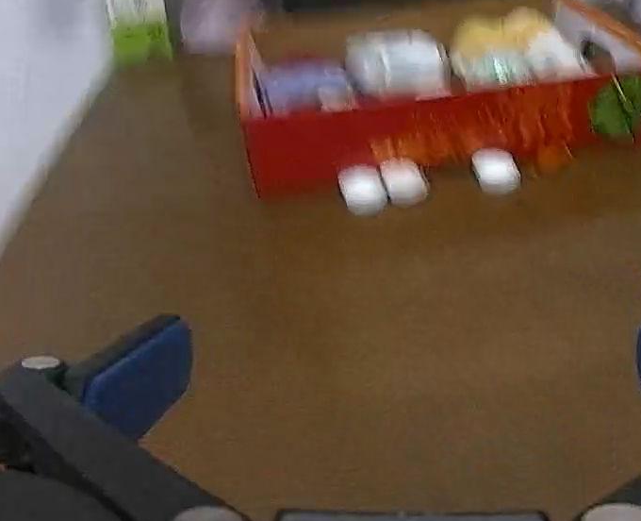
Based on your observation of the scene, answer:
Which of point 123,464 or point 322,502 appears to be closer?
point 123,464

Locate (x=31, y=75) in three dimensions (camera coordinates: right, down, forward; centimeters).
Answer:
(-43.5, -25.6, 95.5)

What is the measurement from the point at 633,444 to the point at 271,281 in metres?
0.237

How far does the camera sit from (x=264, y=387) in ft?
1.198

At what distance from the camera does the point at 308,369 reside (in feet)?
1.218

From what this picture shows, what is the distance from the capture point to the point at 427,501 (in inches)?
11.55

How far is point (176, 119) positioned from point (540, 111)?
13.92 inches

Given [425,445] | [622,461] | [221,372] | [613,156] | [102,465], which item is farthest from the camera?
[613,156]

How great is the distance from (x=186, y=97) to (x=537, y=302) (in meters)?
0.459

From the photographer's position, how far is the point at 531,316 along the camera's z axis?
0.381 meters

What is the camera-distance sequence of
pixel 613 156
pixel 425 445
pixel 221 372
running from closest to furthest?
pixel 425 445
pixel 221 372
pixel 613 156

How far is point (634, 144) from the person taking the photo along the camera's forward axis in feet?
1.705

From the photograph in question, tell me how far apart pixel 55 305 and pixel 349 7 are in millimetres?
530

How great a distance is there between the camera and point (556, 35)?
0.609 meters

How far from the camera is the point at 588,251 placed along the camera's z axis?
420mm

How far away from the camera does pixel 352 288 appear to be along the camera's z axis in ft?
1.390

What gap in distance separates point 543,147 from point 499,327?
19.4 centimetres

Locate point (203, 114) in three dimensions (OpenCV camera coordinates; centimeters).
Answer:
(-11.6, -13.9, 66.8)

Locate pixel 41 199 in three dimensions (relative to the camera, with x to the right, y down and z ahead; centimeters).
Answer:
(-23.7, -4.4, 56.0)

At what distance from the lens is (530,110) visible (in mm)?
490

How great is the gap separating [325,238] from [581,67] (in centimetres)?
29.6

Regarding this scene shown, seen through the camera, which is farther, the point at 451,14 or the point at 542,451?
the point at 451,14

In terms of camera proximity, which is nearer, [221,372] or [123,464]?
[123,464]
